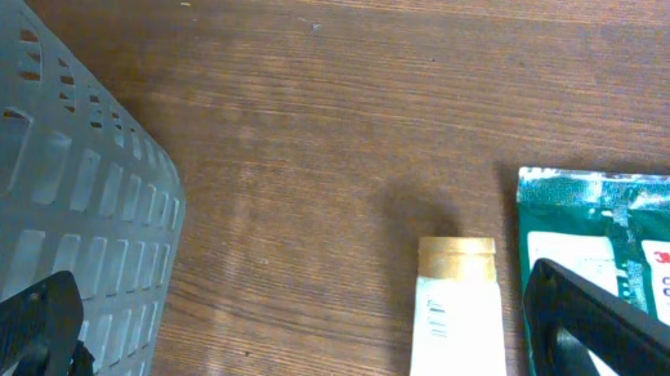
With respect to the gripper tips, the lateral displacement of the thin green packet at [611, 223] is 21.5 centimetres right.
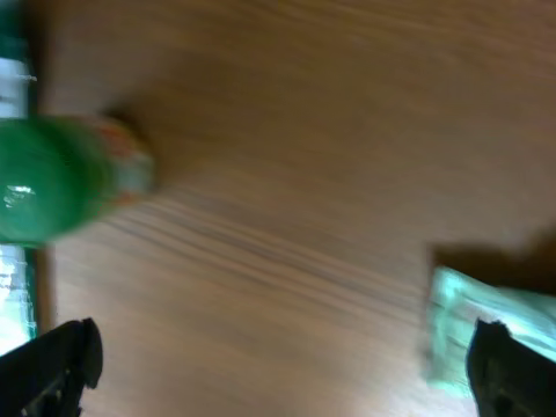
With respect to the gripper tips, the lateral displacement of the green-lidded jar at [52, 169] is 10.9 centimetres left.
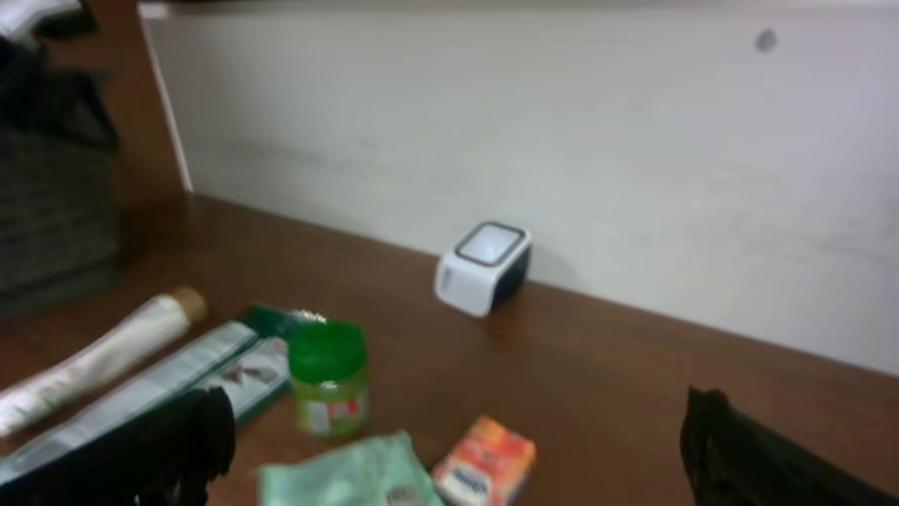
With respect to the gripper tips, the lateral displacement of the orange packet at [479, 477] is 2.4 centimetres right.
